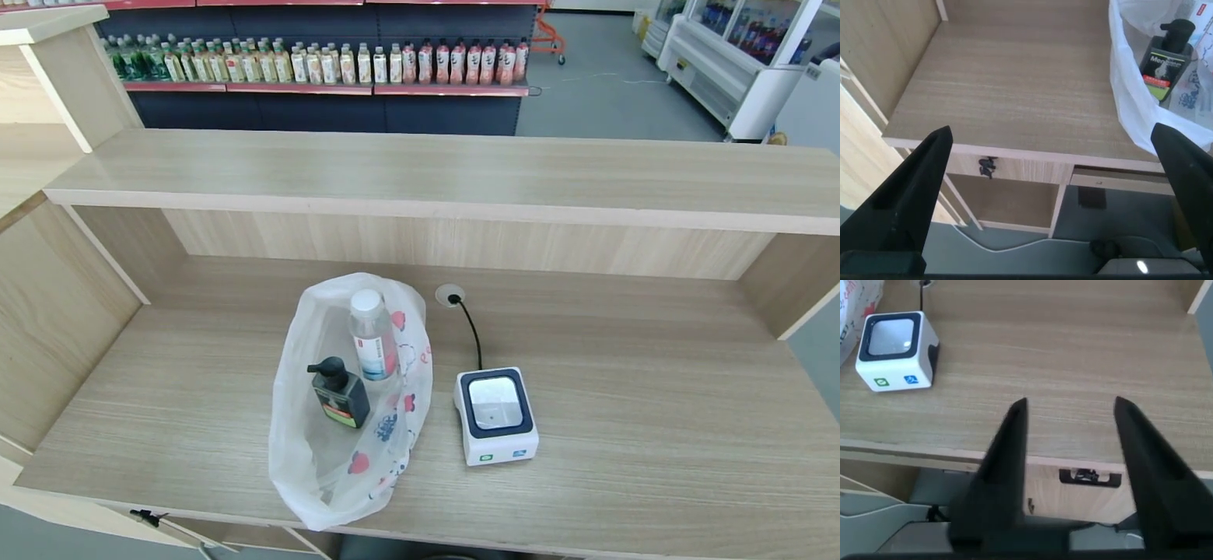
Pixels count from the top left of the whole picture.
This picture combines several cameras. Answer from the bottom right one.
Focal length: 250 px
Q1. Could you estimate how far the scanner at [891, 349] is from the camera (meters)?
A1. It's roughly 0.406 meters from the lens.

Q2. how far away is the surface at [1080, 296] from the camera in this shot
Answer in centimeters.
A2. Approximately 54.2 centimeters.

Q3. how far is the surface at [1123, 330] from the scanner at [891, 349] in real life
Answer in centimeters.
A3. approx 40.6 centimeters

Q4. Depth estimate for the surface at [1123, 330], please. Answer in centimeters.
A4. It's about 47.9 centimeters away.

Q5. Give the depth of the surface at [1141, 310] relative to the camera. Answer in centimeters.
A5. About 50.5 centimeters from the camera.

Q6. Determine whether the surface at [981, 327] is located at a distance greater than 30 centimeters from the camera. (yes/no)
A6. Yes

